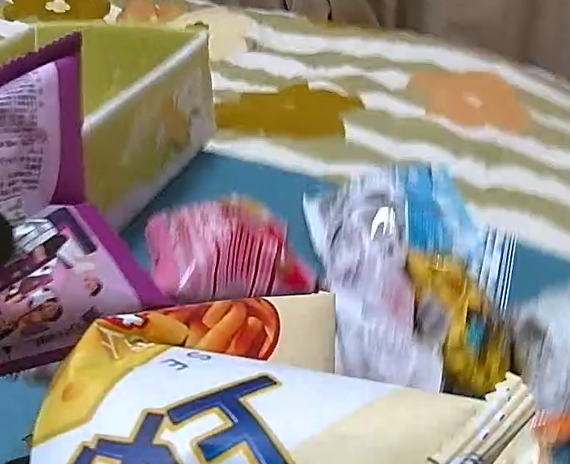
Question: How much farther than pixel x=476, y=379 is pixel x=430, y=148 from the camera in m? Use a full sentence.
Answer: Seen from the camera, pixel x=430, y=148 lies further off than pixel x=476, y=379 by about 0.574 metres.

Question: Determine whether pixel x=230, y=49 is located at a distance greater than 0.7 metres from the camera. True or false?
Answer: True.

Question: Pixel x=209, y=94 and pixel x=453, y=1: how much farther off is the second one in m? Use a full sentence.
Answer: Seen from the camera, pixel x=453, y=1 lies further off than pixel x=209, y=94 by about 0.721 metres.

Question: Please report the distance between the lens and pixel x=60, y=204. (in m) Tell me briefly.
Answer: Judging by eye, pixel x=60, y=204 is 0.158 metres from the camera.

